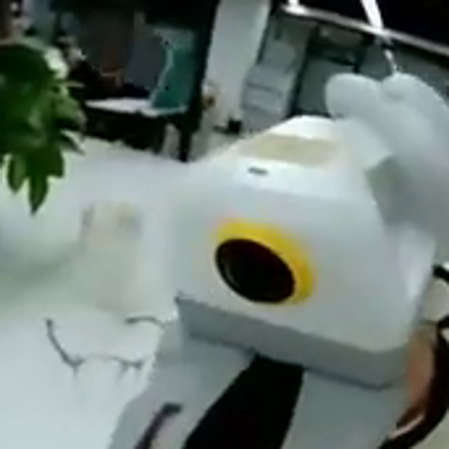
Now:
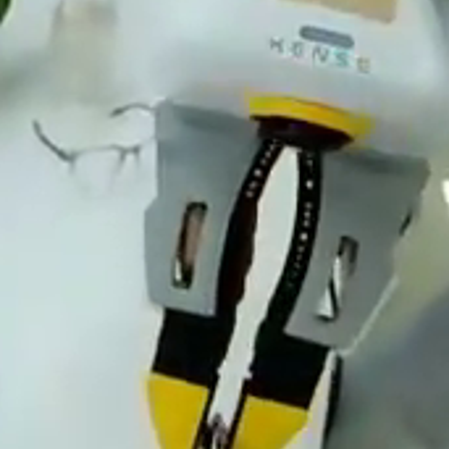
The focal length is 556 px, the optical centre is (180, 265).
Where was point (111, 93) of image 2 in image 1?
[128, 301]
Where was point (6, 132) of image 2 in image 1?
[22, 324]
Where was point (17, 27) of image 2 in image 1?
[48, 222]
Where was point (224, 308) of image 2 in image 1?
moved
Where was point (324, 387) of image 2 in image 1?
out of view
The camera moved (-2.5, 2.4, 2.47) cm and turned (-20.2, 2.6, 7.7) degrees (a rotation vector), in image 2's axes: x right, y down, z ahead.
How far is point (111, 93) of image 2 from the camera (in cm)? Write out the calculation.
In image 1: (128, 301)
Lens distortion: too large to triangulate
Estimated depth: about 73.0 cm
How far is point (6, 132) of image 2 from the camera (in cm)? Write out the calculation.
In image 1: (22, 324)
Lens distortion: too large to triangulate
Estimated depth: about 62.3 cm
